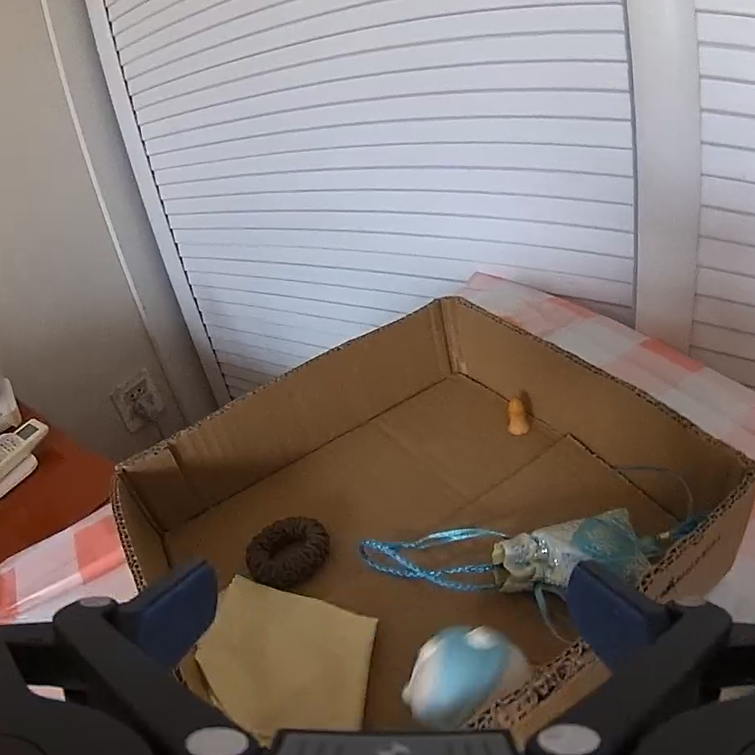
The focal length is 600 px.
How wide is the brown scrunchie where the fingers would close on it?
45 mm
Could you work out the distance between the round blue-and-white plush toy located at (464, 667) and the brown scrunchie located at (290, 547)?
139 mm
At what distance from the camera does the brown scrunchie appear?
315 mm
